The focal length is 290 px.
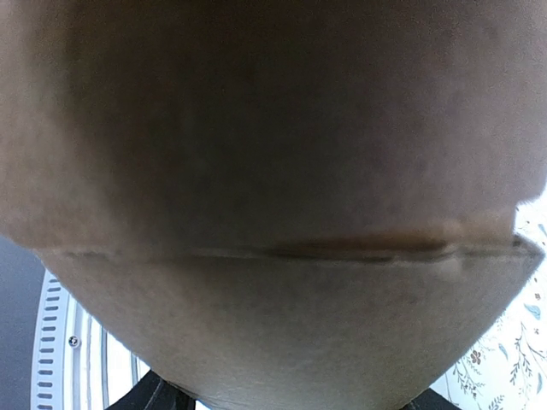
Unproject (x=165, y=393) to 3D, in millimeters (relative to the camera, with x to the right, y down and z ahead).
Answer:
(-26, 46, 57)

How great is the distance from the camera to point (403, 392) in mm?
55

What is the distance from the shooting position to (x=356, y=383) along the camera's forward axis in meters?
0.052

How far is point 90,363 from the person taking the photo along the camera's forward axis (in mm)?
191

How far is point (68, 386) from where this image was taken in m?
0.173

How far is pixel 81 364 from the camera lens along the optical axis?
0.189m

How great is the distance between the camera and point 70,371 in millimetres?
182

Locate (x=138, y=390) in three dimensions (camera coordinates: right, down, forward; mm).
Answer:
(-34, 46, 57)

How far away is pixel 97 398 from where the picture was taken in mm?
172

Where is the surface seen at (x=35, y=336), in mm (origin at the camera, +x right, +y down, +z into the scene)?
(-234, 130, 197)

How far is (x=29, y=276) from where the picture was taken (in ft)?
0.786

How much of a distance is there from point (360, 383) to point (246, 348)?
26 mm

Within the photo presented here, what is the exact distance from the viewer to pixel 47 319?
211mm
